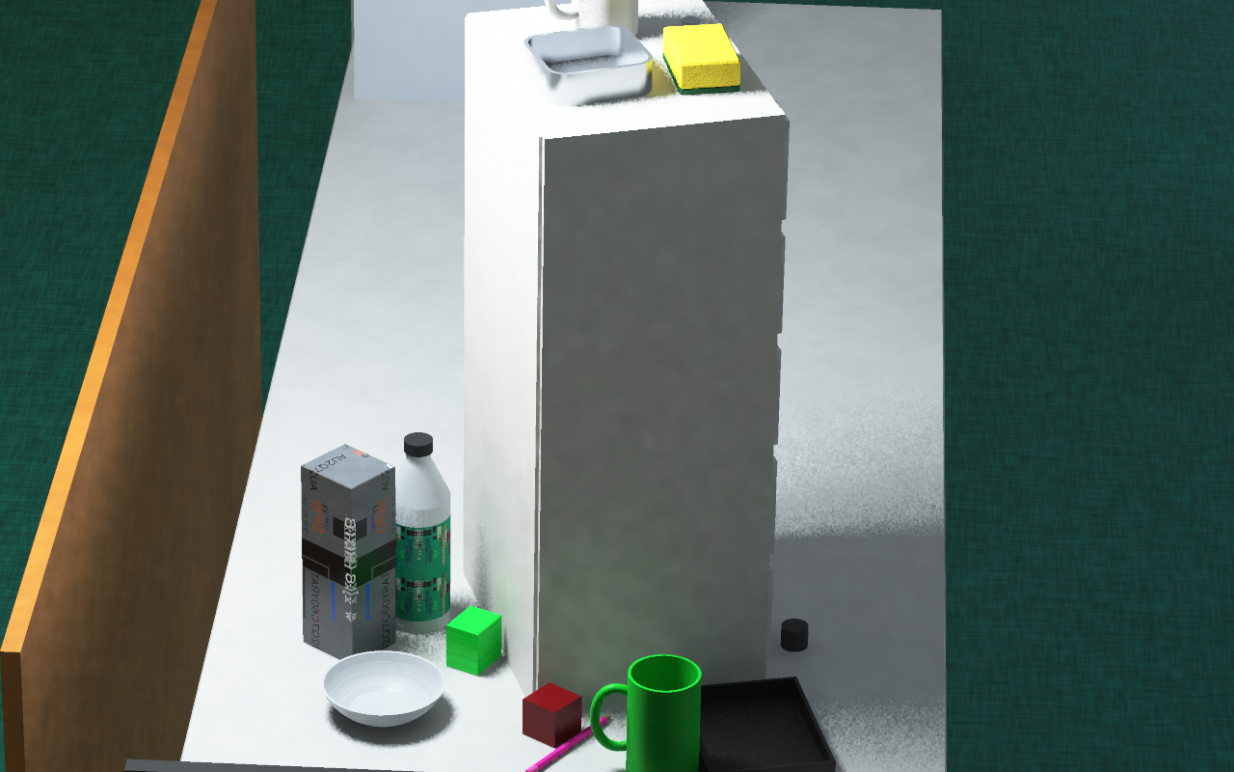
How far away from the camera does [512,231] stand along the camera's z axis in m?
5.13

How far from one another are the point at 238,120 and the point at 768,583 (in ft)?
5.59

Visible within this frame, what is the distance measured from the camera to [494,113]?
5149 mm

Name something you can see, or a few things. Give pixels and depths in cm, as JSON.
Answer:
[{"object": "pencil", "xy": [565, 747], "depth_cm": 520.5}, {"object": "box", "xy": [348, 553], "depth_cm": 529.1}]

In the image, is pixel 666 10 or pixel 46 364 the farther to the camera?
pixel 46 364

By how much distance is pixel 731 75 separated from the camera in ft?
16.62

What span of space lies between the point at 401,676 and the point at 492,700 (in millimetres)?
96

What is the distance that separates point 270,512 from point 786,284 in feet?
2.65

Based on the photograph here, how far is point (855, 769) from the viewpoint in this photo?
17.030ft

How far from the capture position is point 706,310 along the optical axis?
16.760 ft

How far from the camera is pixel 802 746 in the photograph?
522.2cm

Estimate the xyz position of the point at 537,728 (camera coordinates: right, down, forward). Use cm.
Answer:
(-8.0, 34.2, 522.1)

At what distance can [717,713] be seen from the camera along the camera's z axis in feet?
17.31

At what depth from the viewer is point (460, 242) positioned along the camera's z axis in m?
6.22

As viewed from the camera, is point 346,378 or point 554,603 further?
point 346,378

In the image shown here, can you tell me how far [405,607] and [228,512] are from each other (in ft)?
4.83

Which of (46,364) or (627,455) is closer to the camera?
(627,455)

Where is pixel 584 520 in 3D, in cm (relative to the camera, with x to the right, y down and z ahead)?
(-3.2, 13.4, 518.2)
